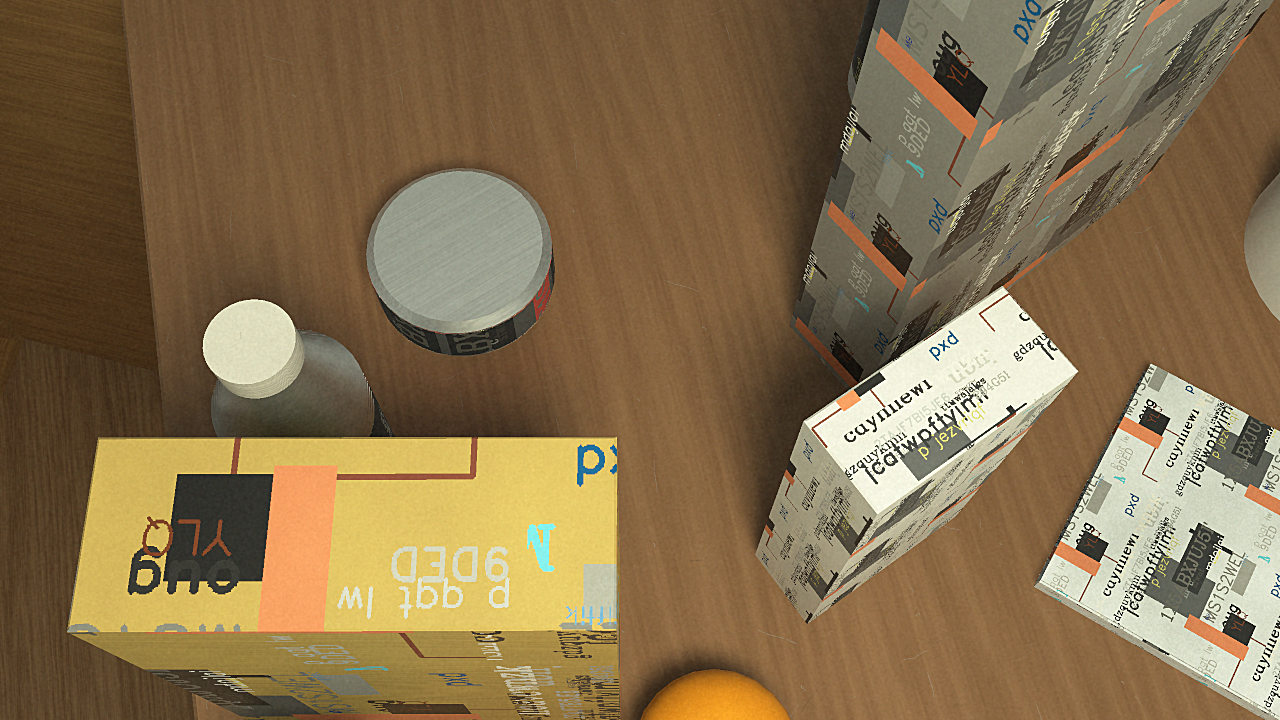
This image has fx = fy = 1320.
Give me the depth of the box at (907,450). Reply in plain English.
Seen from the camera, the box at (907,450) lies at a depth of 16.4 inches.

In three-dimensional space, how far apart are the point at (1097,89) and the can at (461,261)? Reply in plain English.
From the point at (1097,89) to the can at (461,261) it is 11.2 inches.

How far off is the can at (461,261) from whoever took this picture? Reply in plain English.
From the viewpoint of this photo, the can at (461,261) is 23.6 inches away.

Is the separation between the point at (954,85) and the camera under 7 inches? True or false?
false

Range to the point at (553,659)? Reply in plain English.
Relative to the camera, the point at (553,659) sits at a depth of 16.4 inches.

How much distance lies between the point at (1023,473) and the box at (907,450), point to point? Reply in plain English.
Straight-line distance, the point at (1023,473) to the box at (907,450): 8.0 inches.

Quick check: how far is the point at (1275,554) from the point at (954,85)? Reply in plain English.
Measured point to point, the point at (1275,554) and the point at (954,85) are 12.1 inches apart.

